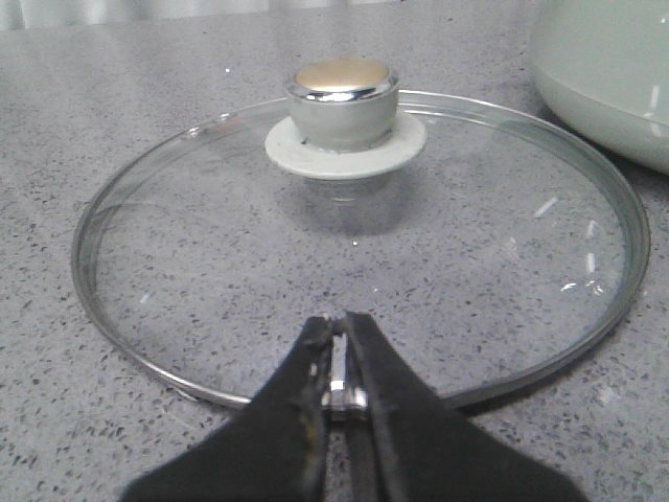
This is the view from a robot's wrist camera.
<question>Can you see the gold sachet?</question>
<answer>no</answer>
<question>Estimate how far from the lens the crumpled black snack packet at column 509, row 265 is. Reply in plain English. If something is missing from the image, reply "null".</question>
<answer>null</answer>
<question>Give the pixel coordinates of a pot. If something is missing from the image, reply "null".</question>
<answer>column 606, row 74</answer>
